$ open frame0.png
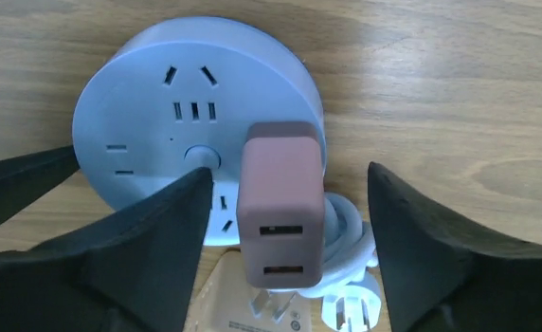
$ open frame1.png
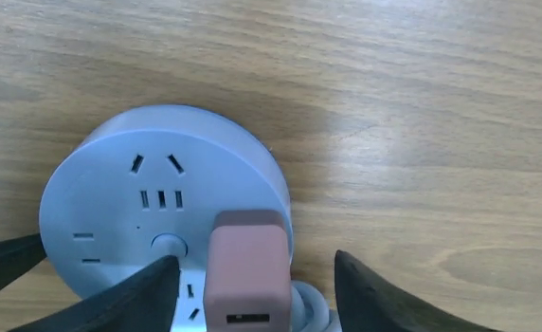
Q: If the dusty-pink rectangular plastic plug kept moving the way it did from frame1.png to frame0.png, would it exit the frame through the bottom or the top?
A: the top
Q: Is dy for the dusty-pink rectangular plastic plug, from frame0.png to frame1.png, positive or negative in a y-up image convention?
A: negative
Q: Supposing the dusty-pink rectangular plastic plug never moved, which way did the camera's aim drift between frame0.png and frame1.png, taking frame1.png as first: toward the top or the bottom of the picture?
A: the bottom
